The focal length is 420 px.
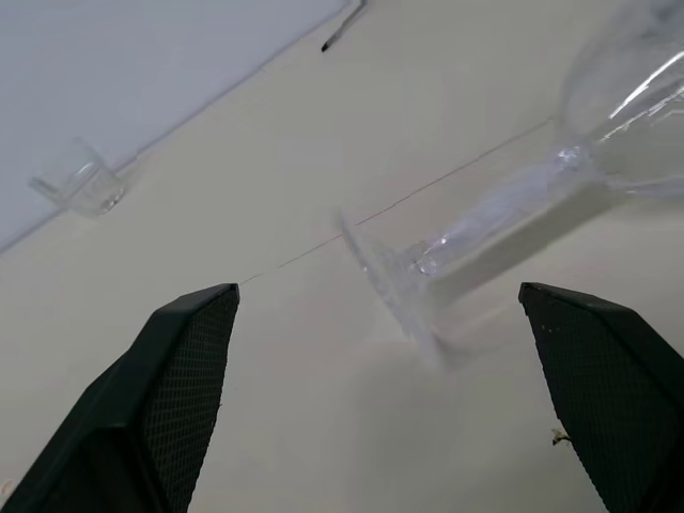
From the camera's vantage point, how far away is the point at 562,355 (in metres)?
0.085

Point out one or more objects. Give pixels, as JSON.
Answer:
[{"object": "clear wine glass", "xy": [502, 203]}]

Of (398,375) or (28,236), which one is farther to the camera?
(28,236)

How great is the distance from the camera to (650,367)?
2.47 inches

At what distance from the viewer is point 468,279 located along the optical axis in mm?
199

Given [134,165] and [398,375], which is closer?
[398,375]

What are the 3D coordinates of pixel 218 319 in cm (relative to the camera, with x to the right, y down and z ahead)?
(-2.4, 1.3, 8.8)

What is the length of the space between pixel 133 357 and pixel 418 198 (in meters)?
0.214

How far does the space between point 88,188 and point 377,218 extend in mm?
388

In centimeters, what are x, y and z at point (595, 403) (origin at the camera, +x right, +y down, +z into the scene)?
(4.5, 2.6, 7.3)

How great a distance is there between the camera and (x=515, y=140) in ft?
0.782

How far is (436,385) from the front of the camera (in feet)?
0.573

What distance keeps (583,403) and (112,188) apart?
21.21 inches

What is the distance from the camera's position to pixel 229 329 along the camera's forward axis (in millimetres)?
96

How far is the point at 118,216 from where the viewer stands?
0.523 metres

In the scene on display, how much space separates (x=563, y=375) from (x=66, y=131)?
632mm

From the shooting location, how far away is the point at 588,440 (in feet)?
0.248

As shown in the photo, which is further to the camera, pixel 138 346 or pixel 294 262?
pixel 294 262
